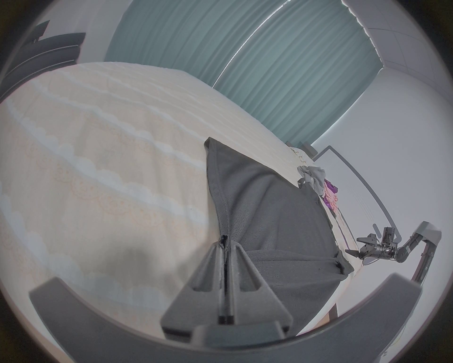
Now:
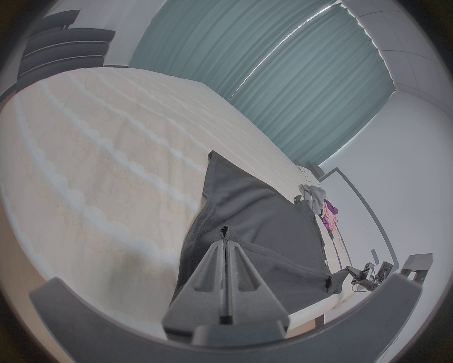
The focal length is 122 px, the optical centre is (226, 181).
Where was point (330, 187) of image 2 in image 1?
[325, 165]
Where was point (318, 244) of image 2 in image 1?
[327, 227]
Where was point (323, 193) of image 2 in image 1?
[323, 173]
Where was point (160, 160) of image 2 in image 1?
[143, 160]
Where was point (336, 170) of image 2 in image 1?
[329, 148]
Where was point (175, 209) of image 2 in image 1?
[176, 231]
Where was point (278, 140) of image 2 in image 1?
[268, 123]
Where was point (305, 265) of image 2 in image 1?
[323, 253]
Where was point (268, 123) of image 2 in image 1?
[255, 106]
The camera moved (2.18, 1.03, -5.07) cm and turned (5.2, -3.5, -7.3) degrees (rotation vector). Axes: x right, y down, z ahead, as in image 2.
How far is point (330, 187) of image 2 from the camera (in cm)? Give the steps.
Same point in image 1: (325, 165)
Lens distortion: too large to triangulate
Depth ≈ 138.8 cm
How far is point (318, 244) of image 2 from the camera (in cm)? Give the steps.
Same point in image 1: (327, 227)
Lens distortion: too large to triangulate
Depth ≈ 39.1 cm
